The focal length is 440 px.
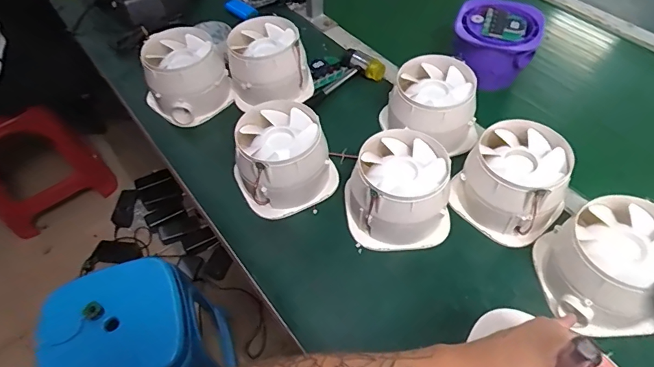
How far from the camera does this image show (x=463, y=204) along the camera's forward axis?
60.5 cm

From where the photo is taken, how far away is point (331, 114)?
2.329ft

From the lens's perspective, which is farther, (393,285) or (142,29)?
(142,29)

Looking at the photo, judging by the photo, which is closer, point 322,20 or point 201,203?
point 201,203

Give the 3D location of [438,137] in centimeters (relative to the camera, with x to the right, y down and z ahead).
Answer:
(15.9, -6.6, 62.3)

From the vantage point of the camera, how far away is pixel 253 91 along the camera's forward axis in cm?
69.8

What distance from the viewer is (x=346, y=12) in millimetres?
1167

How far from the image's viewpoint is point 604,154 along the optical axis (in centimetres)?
73.8

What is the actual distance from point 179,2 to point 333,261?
634 mm

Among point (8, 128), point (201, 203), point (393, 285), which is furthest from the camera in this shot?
point (8, 128)

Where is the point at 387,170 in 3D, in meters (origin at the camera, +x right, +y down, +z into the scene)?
(0.077, -0.016, 0.555)

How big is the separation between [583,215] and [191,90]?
575mm

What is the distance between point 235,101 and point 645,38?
75.2 cm

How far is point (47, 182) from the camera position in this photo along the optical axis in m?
1.369

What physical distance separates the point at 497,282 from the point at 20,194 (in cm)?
145.7

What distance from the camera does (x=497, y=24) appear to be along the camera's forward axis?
0.705 m

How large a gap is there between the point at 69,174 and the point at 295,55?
40.98 inches

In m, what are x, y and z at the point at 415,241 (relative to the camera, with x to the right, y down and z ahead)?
(0.116, 0.076, 0.571)

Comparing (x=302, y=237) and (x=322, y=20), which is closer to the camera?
(x=302, y=237)

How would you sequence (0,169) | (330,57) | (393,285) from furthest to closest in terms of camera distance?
(0,169)
(330,57)
(393,285)

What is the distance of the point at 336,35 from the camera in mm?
845

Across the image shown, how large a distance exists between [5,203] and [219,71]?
3.735 feet

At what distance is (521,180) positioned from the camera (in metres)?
0.544
